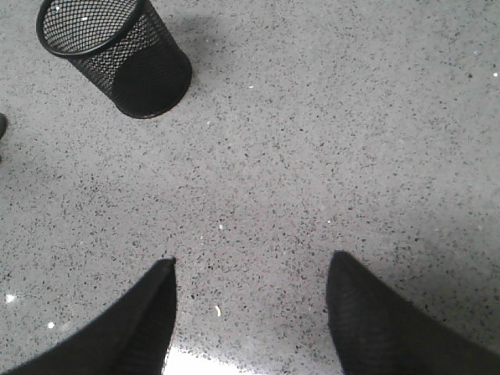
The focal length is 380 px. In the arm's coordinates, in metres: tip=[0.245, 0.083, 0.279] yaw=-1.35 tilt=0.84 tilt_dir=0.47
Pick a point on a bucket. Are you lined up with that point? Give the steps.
Bucket: at (118, 55)
Going straight down, the gripper lands at: (320, 324)
Gap right in the picture ≈ -0.118 m
Gap up in the picture ≈ 0.186 m
Picture right, in the arm's axes = (cos(yaw), sin(yaw)) = (cos(-1.35), sin(-1.35)) = (0.219, -0.976)
Picture up, in the arm's axes = (-sin(yaw), cos(yaw)) = (0.976, 0.219)
Move = gap right · picture right + gap up · picture up = -0.118 · (0.219, -0.976) + 0.186 · (0.976, 0.219) = (0.156, 0.156) m
Target = tip + move = (0.245, 0.083) + (0.156, 0.156) = (0.401, 0.239) m
Distance to move = √(0.156² + 0.156²) = 0.221 m
Lined up (within 0.02 m)? 0.221 ≥ 0.02, so no
